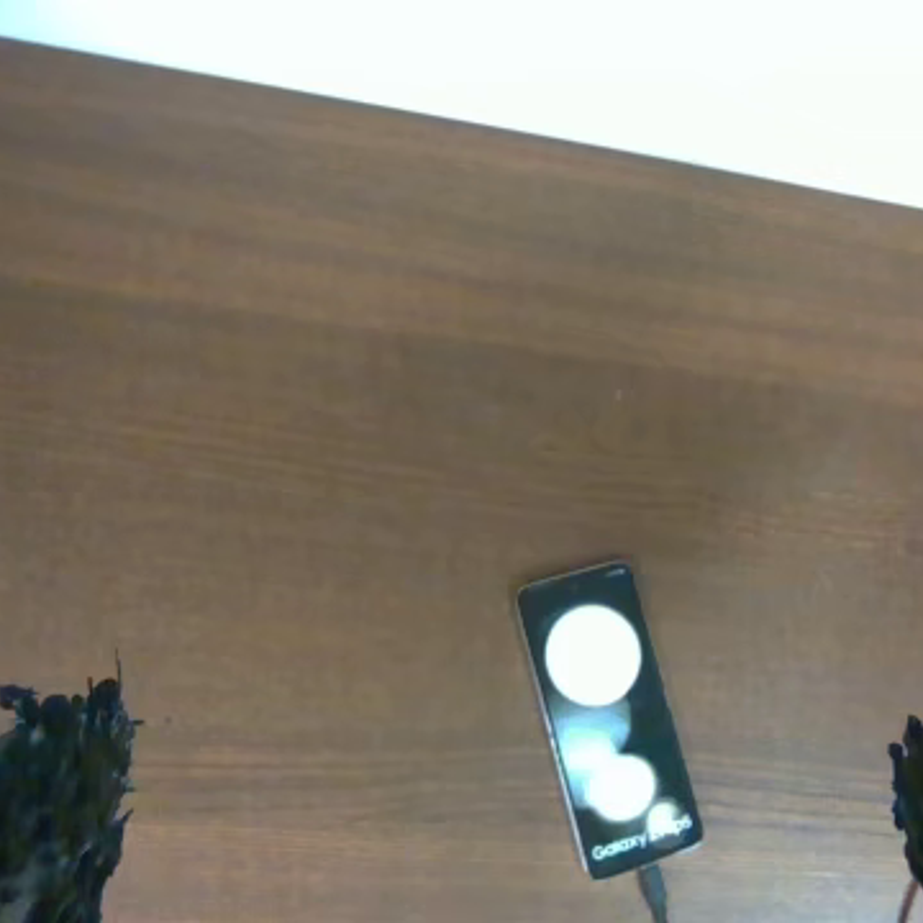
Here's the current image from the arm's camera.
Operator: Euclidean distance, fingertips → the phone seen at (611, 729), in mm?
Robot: Estimated at 395 mm.
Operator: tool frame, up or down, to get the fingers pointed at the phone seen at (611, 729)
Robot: It's down in the gripper's frame.
